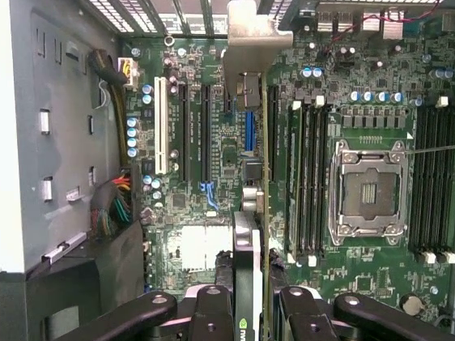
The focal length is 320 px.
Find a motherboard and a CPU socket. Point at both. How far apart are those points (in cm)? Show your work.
Motherboard: pixel (360, 108), depth ≈ 29.9 cm
CPU socket: pixel (367, 179), depth ≈ 30.4 cm
Offset in the image plane ≈ 6.8 cm
Depth offset = 30.4 - 29.9 = 0.5 cm
Total distance = √(offset in the image plane² + depth offset²) = √(6.8² + 0.5²) = 6.8 cm
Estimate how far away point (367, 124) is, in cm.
29.5
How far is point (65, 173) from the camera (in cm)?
20.1
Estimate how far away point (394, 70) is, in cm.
29.8
